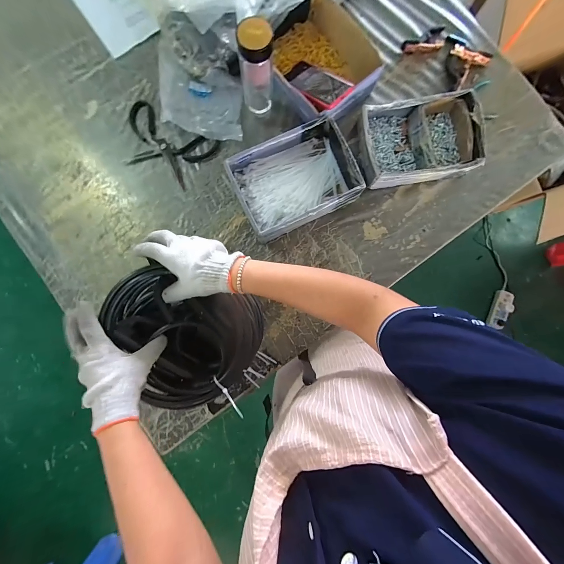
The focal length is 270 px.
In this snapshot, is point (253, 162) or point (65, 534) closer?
point (253, 162)

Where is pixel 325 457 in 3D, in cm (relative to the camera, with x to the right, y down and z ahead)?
(3.7, 14.7, 22.4)

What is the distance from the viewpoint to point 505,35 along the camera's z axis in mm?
745

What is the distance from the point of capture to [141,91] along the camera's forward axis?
631 millimetres

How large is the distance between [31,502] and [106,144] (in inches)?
66.97

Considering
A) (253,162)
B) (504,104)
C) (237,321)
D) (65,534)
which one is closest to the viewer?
(237,321)

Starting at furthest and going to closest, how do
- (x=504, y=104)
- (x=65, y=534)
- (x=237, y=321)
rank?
1. (x=65, y=534)
2. (x=504, y=104)
3. (x=237, y=321)

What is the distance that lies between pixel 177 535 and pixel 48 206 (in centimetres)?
68.0

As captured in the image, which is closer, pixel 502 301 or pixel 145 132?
pixel 145 132

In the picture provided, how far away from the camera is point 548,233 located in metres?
1.004

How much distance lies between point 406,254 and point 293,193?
0.300 m

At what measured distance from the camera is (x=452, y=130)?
2.066ft

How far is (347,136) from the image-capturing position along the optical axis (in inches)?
25.26

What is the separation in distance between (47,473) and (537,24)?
8.432 ft

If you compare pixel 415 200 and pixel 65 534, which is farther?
pixel 65 534

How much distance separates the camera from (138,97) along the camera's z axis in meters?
0.629

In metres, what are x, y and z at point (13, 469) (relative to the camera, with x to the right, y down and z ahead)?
(-1.270, 0.885, 1.262)

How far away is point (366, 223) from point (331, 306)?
1.155ft

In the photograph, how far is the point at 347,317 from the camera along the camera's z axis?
34.4 centimetres

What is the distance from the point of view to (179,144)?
2.026 feet

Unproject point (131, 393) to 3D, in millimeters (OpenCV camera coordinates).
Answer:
(-204, 151, 361)

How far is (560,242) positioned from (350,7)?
56.21 inches

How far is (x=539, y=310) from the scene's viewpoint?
136.8cm
